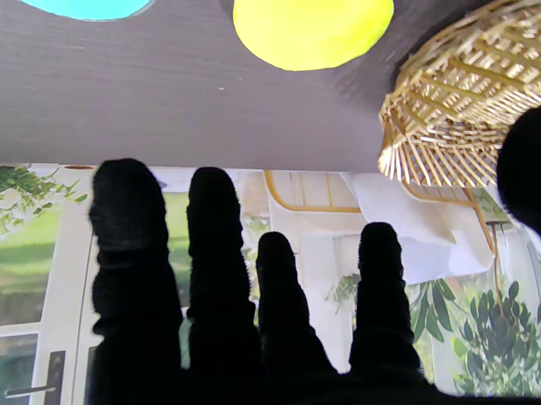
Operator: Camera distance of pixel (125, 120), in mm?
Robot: 316 mm
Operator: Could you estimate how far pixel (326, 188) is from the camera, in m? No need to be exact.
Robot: 0.56 m
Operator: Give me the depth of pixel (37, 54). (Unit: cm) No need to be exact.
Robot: 21 cm
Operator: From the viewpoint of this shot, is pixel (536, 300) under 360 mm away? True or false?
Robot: False
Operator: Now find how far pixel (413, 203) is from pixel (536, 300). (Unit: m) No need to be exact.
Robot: 0.50 m
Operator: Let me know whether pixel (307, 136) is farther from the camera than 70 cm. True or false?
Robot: False
